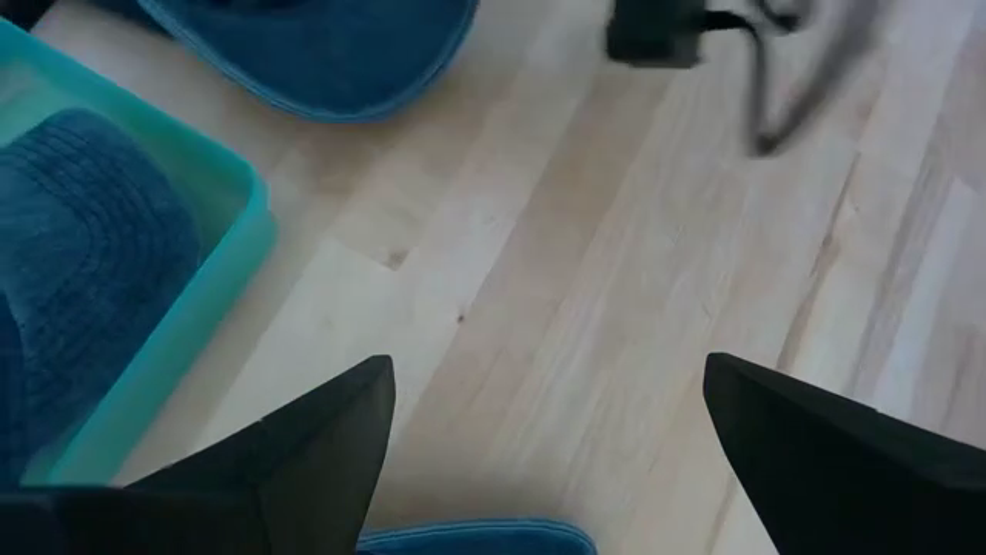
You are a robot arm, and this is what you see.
> In this photo, is the gripper on the right or the left side of the teal tray at (46, 84)?
1) right
2) left
1
> Gripper fixed: must the blue denim hat at (336, 59) move left to align with it?
1) Yes
2) No
2
